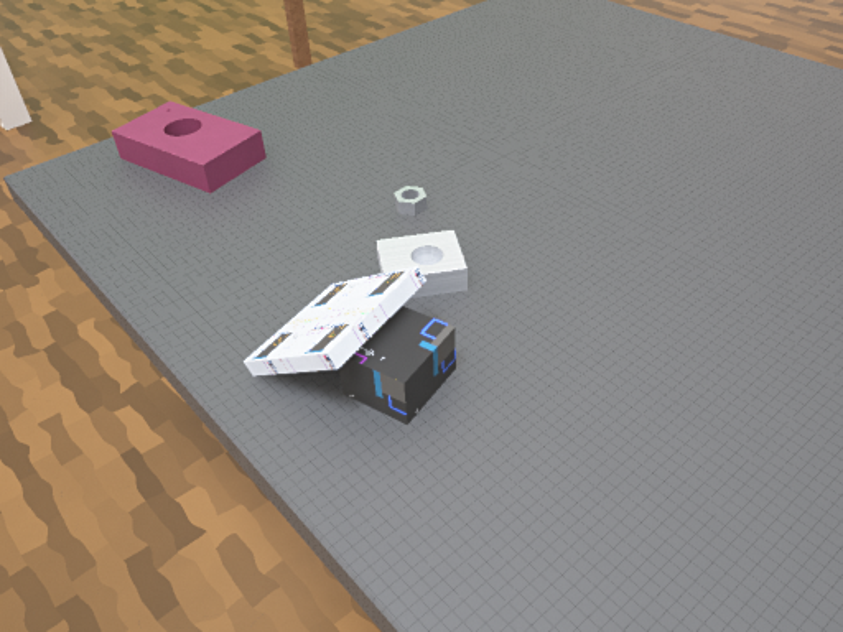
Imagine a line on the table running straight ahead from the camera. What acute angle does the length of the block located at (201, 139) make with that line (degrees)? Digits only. 53
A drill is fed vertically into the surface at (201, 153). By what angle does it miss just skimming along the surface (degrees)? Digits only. 89
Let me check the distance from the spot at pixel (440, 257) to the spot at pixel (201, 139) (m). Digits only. 0.29
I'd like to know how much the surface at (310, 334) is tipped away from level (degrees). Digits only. 31
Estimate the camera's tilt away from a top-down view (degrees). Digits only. 49
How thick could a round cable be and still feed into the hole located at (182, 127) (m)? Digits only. 0.04
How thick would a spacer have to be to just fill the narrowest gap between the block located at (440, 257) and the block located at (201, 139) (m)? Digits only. 0.20
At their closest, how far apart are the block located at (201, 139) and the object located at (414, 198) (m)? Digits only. 0.16
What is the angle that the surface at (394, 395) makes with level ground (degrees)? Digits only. 90
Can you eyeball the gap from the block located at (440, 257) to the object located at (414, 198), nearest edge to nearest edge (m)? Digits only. 0.06
